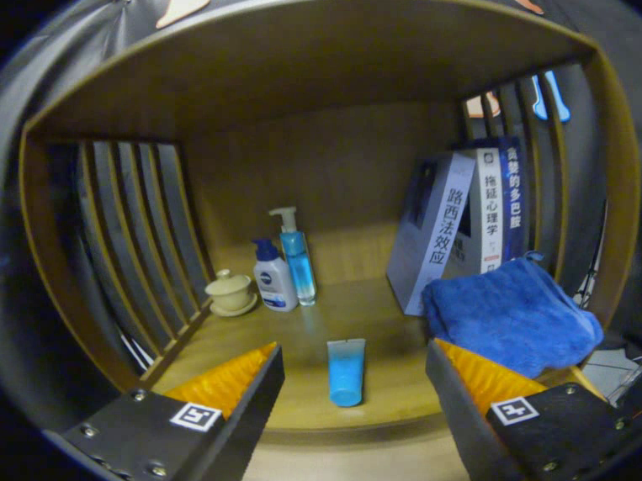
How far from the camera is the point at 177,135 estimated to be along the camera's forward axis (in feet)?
1.299

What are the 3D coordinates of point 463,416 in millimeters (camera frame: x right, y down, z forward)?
(50, 76, 71)

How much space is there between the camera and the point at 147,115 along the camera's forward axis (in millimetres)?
245

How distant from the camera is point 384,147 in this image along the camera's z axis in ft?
1.471

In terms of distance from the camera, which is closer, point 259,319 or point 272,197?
point 259,319

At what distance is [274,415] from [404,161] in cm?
47.5

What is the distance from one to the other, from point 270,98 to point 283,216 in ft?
0.709

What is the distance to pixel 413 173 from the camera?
453 mm

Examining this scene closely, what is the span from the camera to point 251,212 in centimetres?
49.6

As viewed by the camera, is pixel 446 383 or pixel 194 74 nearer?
pixel 446 383

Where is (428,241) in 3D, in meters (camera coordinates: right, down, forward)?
(0.136, 0.002, 0.331)

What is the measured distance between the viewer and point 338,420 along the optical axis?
210 millimetres

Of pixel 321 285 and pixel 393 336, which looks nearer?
pixel 393 336

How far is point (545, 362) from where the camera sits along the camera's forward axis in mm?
158

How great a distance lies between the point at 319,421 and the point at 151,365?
9.72 inches

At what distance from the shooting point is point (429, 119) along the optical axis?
1.396 feet

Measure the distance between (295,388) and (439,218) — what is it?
28.9cm
